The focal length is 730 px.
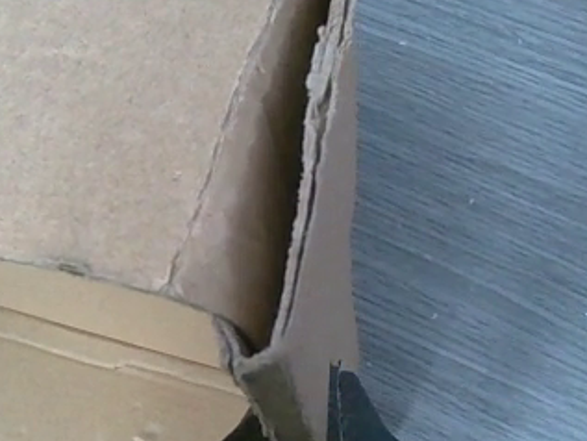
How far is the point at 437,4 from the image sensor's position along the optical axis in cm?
25.6

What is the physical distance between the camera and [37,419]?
257 millimetres

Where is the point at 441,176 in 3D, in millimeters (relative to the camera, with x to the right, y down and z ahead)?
(50, -14, 248)

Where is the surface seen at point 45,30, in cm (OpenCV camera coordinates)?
(-3.5, -2.7, 10.6)

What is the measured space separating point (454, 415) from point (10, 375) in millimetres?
158

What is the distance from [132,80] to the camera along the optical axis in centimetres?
10.1

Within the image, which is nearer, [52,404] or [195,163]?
[195,163]

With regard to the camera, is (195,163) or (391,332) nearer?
(195,163)

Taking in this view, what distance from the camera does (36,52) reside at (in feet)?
0.344

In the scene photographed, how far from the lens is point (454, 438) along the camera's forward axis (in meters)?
0.235

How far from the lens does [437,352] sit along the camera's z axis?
24.0 centimetres

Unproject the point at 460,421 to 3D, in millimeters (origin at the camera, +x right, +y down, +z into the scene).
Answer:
(56, 67, 235)

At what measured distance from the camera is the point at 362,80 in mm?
258

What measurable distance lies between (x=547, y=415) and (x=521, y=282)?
44 millimetres

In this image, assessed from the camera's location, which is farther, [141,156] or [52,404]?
[52,404]

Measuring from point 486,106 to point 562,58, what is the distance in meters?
0.029

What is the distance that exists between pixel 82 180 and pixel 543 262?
0.592ft

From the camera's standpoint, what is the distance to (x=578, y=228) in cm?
23.5

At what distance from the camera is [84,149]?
0.096 metres

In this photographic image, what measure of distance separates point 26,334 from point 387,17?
17.0cm
